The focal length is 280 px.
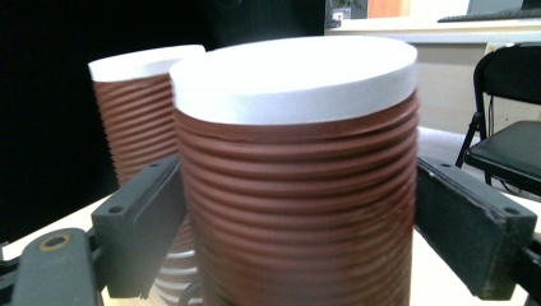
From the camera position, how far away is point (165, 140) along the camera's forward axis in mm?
143

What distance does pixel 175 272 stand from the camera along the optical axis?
0.17 metres

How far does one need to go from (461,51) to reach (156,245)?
1550 millimetres

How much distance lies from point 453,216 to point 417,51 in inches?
61.58

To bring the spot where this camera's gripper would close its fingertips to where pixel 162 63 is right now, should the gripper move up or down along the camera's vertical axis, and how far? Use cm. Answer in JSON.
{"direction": "up", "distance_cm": 5.0}

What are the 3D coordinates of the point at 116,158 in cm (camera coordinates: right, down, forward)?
(-8.6, 0.3, 15.4)

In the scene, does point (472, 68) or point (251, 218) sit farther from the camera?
point (472, 68)

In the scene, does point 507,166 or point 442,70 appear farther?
point 442,70

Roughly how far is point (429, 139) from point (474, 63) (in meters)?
0.40

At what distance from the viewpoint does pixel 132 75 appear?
13.2 centimetres

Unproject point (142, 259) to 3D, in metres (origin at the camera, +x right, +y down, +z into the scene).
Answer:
(-0.032, 0.027, 0.069)

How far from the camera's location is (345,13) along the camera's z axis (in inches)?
80.33

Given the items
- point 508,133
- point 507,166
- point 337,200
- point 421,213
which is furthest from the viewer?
point 508,133

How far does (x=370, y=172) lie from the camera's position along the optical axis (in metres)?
0.06

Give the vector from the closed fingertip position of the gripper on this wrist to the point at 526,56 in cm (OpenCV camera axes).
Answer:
(64.2, -25.0, 58.8)

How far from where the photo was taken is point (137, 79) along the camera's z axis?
0.436 ft

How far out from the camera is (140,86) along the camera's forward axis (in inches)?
5.26

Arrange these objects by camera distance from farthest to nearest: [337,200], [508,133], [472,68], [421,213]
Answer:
[472,68] > [508,133] > [421,213] > [337,200]

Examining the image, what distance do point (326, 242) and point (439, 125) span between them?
5.385 feet

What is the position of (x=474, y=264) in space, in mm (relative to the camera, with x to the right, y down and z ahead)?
(51, 28, 69)

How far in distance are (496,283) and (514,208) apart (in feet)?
0.06

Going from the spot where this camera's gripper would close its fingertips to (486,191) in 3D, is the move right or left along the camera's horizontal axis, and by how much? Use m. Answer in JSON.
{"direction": "right", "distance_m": 0.047}

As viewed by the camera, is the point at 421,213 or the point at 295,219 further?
the point at 421,213

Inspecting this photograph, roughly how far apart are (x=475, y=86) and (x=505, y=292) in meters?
1.02

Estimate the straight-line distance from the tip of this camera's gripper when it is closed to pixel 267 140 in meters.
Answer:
0.06

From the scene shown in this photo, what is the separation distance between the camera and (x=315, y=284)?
67 millimetres

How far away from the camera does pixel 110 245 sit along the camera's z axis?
0.213 feet
